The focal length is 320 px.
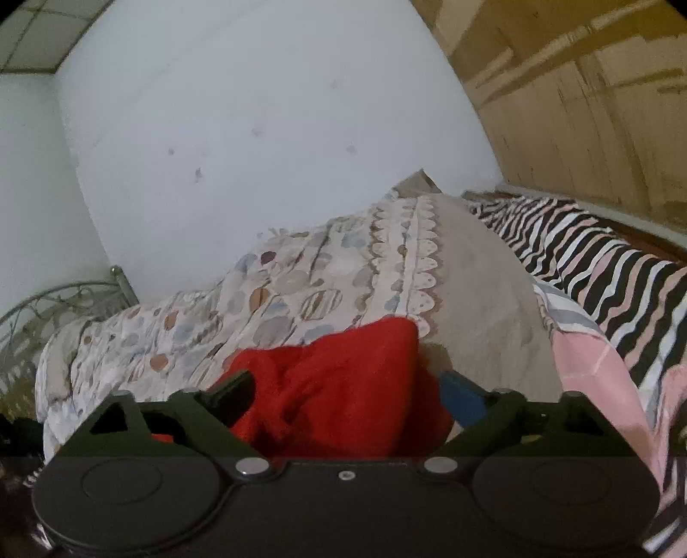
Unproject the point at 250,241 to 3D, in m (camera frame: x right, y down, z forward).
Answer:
(-0.503, -0.284, 1.607)

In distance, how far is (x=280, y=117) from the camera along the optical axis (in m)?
1.34

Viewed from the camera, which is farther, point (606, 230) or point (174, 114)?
point (174, 114)

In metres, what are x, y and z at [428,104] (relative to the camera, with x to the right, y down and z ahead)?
(0.361, -0.857, 1.227)

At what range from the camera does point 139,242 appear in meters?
1.70

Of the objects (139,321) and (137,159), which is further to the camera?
(137,159)

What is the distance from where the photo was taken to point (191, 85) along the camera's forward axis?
130.6 cm

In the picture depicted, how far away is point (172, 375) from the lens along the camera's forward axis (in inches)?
22.57

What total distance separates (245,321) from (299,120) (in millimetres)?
1144

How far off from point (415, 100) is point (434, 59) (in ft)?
0.79

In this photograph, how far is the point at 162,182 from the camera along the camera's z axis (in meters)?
1.53

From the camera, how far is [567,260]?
351 mm

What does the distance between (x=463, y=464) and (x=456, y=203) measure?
2.224 feet

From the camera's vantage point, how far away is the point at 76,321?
98.3cm

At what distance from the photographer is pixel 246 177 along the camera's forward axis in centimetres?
147.7

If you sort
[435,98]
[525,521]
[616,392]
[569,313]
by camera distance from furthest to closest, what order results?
[435,98]
[569,313]
[616,392]
[525,521]

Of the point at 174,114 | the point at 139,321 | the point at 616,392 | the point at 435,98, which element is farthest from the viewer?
the point at 174,114

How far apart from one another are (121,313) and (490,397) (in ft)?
4.01

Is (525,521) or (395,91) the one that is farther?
(395,91)

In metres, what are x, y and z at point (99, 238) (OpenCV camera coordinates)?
(-1.723, -0.399, 1.714)

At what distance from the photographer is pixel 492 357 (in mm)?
243

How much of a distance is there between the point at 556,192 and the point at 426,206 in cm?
52.9

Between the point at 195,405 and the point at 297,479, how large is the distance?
1.73 inches
